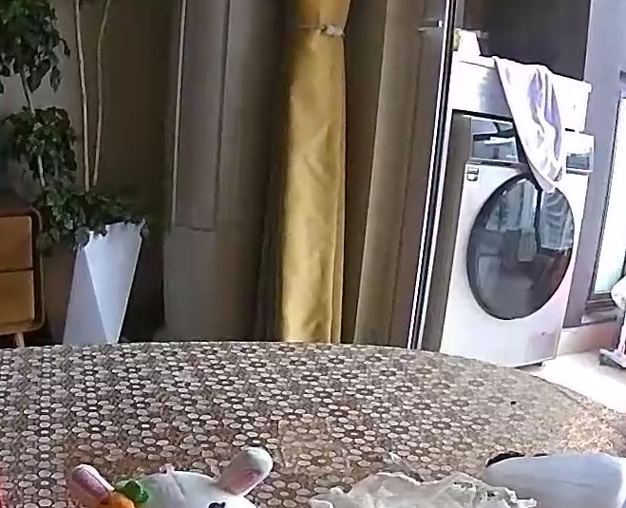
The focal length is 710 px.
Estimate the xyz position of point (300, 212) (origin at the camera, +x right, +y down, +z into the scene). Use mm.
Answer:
(-32, -109, 1847)

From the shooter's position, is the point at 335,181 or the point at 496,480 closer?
the point at 496,480

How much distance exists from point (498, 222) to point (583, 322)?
76.4 cm

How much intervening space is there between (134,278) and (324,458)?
4.978 ft

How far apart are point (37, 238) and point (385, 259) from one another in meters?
0.929

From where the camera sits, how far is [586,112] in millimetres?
2336

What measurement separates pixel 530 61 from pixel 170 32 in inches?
49.83

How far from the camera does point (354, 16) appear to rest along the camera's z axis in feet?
6.031

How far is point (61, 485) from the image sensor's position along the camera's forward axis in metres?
0.534

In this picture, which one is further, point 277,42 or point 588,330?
point 588,330

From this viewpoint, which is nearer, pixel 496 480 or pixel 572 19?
pixel 496 480

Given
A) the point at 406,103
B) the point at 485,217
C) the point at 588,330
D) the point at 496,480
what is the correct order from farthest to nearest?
the point at 588,330
the point at 485,217
the point at 406,103
the point at 496,480

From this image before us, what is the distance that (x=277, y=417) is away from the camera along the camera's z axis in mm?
697

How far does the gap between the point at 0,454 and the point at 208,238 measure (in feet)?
4.653

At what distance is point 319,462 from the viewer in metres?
0.615

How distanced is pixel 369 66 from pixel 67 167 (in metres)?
0.864

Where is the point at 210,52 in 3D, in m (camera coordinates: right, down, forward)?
(-0.269, -0.549, 1.858)

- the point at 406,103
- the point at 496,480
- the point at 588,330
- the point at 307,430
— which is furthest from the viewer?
the point at 588,330

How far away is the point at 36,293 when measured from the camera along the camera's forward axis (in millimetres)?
1805

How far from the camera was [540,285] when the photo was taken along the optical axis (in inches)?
90.05

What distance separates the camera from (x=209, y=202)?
76.59 inches

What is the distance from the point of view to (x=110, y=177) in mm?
2003

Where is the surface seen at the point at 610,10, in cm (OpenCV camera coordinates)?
(105.7, -90.9, 231.1)
